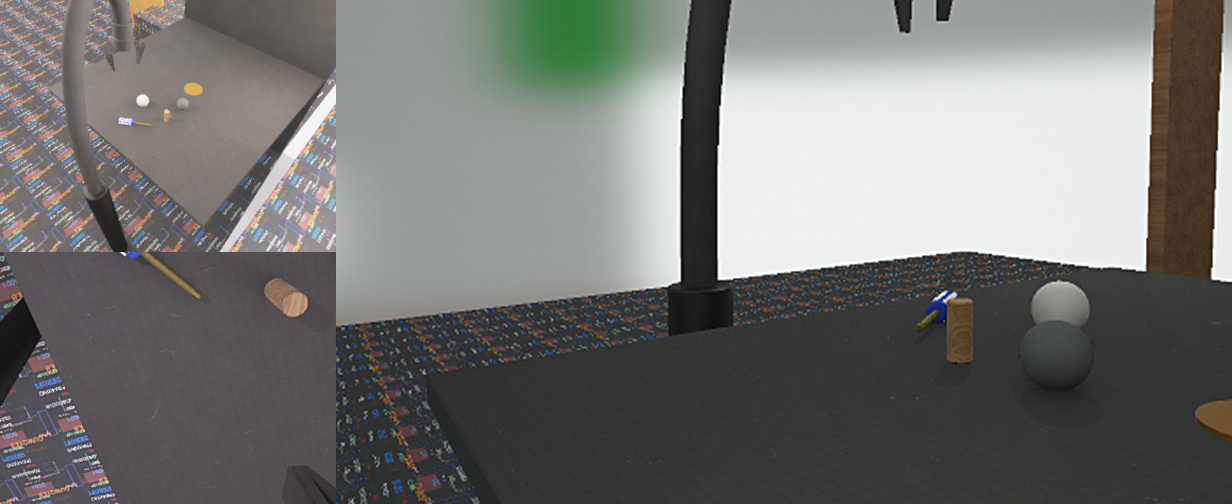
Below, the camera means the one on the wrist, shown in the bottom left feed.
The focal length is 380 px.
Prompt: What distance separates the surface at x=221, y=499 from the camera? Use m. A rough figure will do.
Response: approximately 0.57 m

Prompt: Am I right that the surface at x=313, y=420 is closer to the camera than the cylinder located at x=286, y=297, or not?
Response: nope

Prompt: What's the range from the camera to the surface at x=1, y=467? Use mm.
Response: approximately 1409 mm

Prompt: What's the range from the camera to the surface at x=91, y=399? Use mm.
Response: approximately 471 mm

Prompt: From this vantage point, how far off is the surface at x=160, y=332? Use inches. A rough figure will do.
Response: approximately 17 in

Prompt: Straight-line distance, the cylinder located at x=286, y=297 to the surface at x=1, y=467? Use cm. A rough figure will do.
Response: approximately 135 cm

